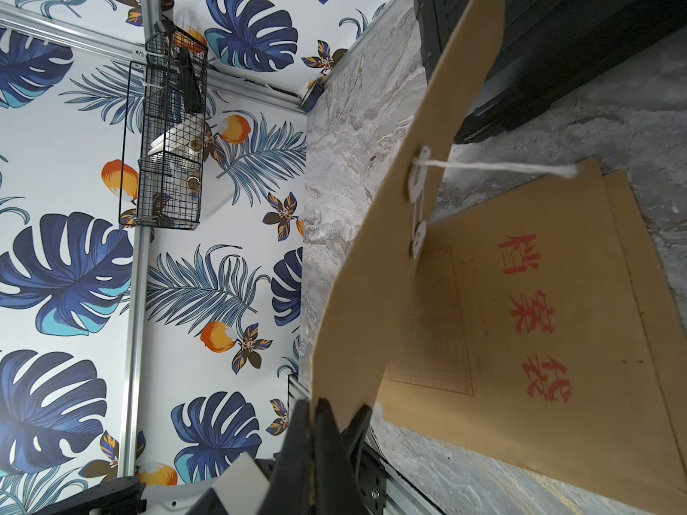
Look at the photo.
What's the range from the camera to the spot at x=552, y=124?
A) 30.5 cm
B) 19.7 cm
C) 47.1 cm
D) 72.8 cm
A
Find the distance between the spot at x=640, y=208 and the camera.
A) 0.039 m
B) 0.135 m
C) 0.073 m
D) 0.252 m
D
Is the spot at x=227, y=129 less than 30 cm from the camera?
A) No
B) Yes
A
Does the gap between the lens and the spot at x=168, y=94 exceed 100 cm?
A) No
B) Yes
A
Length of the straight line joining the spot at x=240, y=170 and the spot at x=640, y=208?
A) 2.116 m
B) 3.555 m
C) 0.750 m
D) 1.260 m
C
